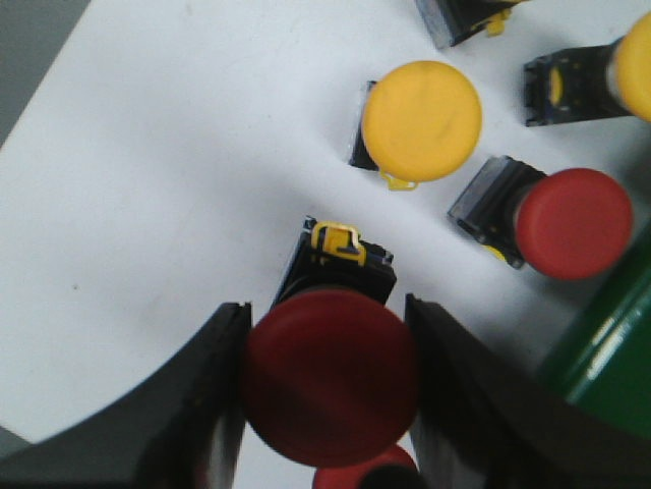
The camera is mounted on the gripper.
<question>Suppose the yellow button at (421, 122) gets towed away from the red button at (575, 218). Which side of the yellow button at (421, 122) is at the front, right or left?</question>
<answer>left</answer>
<question>If this photo were rotated 90 degrees clockwise, would the red button at (575, 218) end up below or above the yellow button at (421, 122)?</question>
<answer>below</answer>
<question>Rejecting the object shown lower in the frame, which of the yellow button at (421, 122) or the red button at (575, 218) would be chosen?</question>
<answer>the yellow button</answer>
